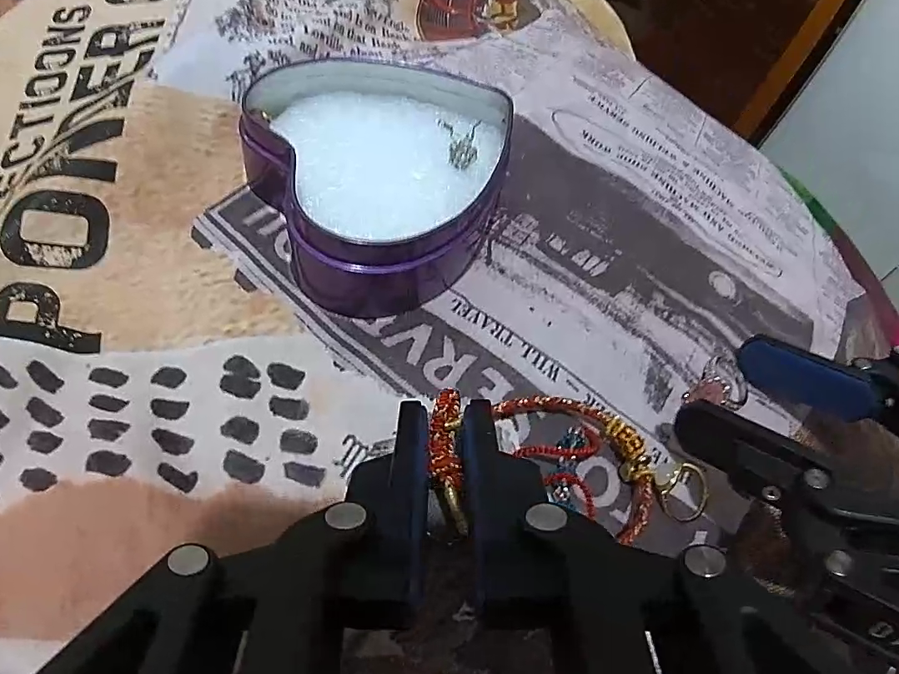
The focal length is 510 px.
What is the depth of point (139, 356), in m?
0.130
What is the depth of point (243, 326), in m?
0.147
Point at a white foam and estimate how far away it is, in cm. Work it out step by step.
Pixel: (374, 173)
Edge pixels: (296, 160), (487, 179)
Size in the image = √((487 − 296)² + (179 − 160)²) = 192 px
Actual size ≈ 6.4 cm
Depth = focal length × actual size ÷ size in the image = 510 × 6.4 ÷ 192 = 17.0 cm
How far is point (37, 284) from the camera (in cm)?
12.5
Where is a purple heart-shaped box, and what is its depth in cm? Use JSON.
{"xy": [365, 279], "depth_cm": 14.5}
